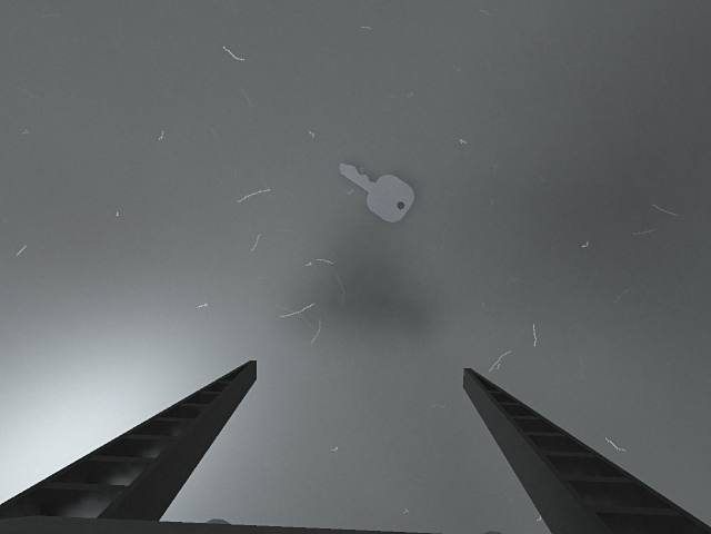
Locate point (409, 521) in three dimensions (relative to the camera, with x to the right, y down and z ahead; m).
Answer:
(0.030, 0.140, 0.195)

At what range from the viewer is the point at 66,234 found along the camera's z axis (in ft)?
0.624

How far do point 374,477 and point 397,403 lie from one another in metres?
0.044

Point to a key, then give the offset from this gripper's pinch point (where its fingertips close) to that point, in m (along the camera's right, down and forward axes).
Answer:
(382, 194), offset (0.012, -0.083, 0.034)

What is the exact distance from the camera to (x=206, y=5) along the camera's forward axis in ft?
0.598

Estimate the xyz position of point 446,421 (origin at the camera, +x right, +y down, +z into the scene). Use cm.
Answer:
(4.9, 8.4, 19.1)

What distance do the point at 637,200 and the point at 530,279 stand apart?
68 millimetres

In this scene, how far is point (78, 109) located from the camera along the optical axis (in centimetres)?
18.6

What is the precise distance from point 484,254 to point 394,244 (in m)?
0.048

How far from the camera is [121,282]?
0.191m

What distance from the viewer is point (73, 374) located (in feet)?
0.637

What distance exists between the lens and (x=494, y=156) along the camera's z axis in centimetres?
18.3

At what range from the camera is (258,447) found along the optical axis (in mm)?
194

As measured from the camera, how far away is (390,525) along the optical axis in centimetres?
19.5

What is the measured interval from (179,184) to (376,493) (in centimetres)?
19.9
